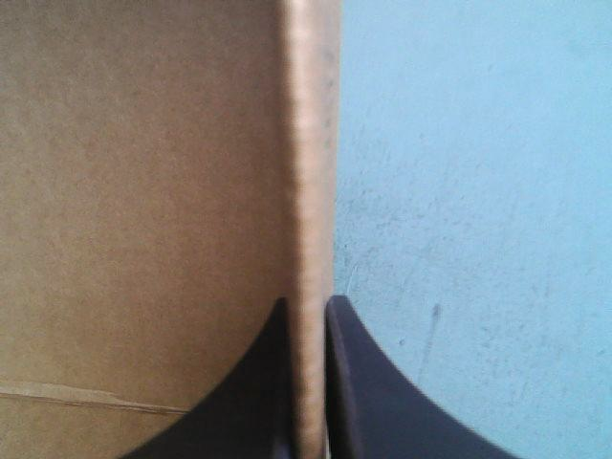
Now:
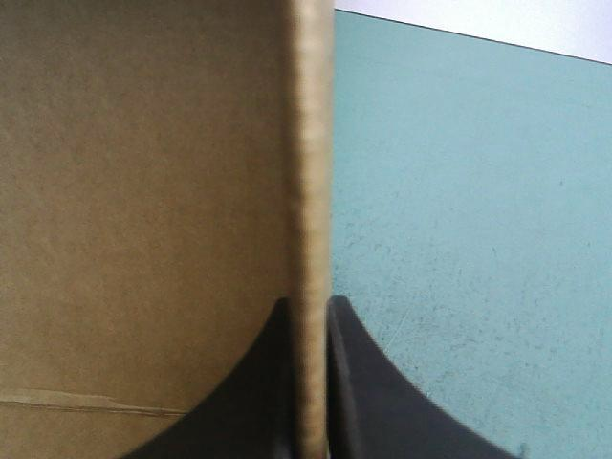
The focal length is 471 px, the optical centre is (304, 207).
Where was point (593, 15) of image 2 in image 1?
out of view
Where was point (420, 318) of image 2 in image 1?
[351, 203]
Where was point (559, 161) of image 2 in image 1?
[485, 53]
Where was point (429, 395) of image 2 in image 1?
[358, 268]
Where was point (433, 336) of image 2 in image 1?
[362, 217]
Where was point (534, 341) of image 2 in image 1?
[452, 218]
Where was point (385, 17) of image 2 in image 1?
out of view
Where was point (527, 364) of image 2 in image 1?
[445, 238]
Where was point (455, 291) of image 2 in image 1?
[383, 177]
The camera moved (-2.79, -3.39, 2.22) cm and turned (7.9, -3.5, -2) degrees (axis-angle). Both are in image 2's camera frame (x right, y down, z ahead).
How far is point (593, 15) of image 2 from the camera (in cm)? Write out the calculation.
In image 1: out of view, so can't triangulate
Estimated depth ≈ 47.2 cm
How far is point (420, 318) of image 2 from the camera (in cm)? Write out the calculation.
In image 1: (351, 203)
Lens distortion: small
Without the rotation = (351, 203) rotated by (-7.9, 3.5, 2) degrees = (380, 271)
Parallax in y = 271 − 318 = -47 px
Pixels from centre = 271 − 207 = 64 px
Depth = (focal length × move down − pixels from centre × move ahead) / parallax = (471 × (-3.39) − 64 × 2.22) / (-47) = (-1596.69 − 142.08) / (-47) = -1738.77 / (-47) = 37.0 cm
